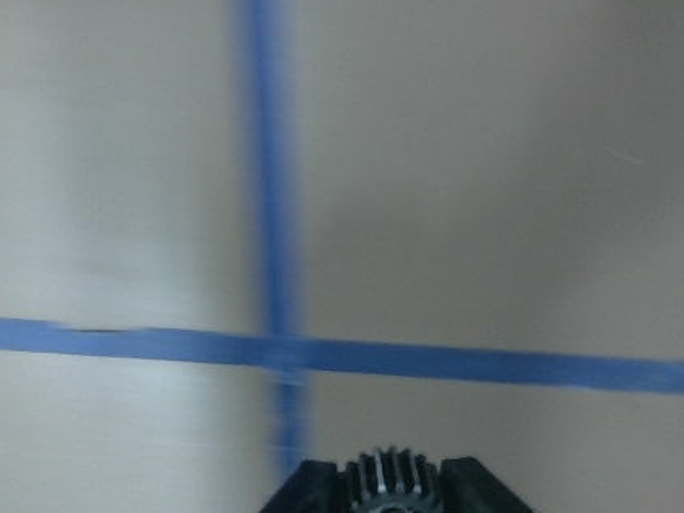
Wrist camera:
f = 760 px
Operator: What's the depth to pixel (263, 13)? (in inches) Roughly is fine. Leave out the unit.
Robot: 7
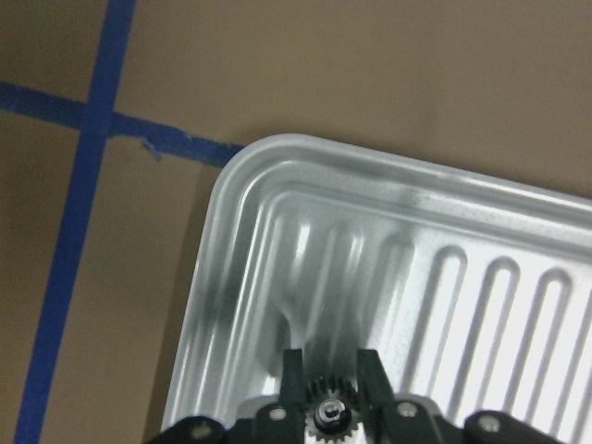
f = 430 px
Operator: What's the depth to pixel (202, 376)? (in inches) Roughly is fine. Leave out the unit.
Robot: 6
